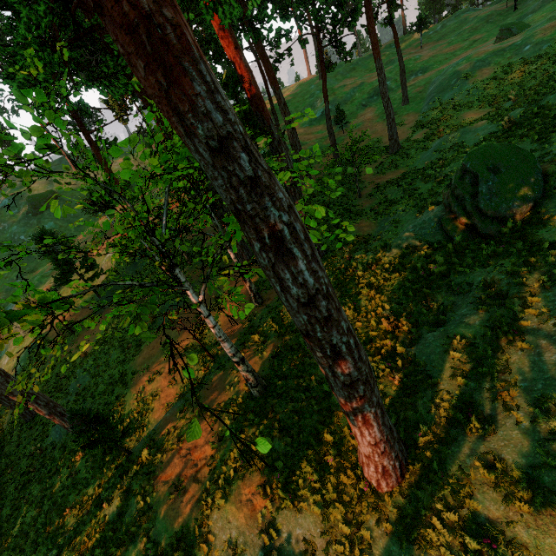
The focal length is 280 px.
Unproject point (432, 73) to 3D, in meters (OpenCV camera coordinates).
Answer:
(21.01, -27.87, 37.88)

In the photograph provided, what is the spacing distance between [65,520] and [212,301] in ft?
43.4

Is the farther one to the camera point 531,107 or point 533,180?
point 531,107

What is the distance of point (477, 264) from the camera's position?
952cm

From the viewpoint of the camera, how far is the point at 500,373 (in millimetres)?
6984

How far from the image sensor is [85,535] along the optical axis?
11000 mm

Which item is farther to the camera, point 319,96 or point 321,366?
point 319,96

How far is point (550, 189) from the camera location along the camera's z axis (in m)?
9.83

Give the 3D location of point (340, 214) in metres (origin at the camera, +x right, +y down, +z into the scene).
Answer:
(5.03, -5.10, 22.19)

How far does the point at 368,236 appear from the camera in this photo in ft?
60.4

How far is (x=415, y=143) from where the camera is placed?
25.2m

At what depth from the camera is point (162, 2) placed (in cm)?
244

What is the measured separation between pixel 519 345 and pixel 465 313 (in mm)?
1820

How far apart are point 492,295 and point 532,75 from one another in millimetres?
26943

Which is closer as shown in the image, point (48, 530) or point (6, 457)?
point (48, 530)

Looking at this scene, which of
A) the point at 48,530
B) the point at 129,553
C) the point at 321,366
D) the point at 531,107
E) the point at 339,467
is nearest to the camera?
the point at 321,366

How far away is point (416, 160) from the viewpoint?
75.4ft

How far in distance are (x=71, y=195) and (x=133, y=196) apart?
49.0 metres

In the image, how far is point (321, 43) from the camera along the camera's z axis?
24.2m

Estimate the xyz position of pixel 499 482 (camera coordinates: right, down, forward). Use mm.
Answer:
(4491, 4140, 5625)

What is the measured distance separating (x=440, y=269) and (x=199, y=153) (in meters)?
10.1

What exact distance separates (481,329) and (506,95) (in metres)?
26.1

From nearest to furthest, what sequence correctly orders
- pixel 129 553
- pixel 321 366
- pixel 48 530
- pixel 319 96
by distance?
pixel 321 366, pixel 129 553, pixel 48 530, pixel 319 96
